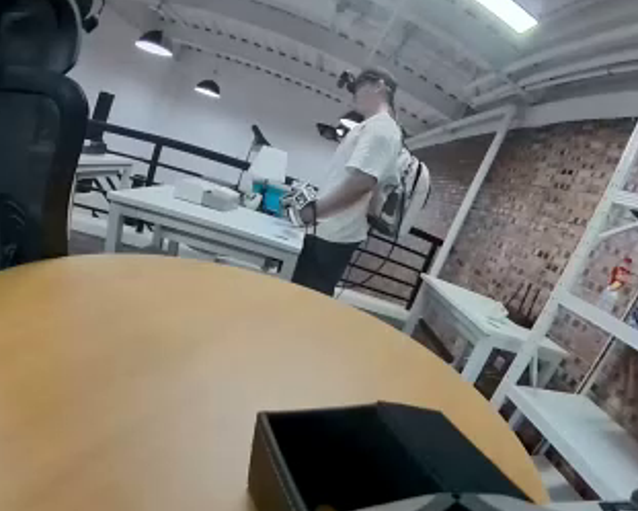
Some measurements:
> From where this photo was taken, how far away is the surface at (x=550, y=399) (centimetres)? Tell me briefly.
It's roughly 80.8 centimeters from the lens.
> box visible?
Yes
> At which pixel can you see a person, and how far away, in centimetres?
(x=362, y=183), 130.3 centimeters
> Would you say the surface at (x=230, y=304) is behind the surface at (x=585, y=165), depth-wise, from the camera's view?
No
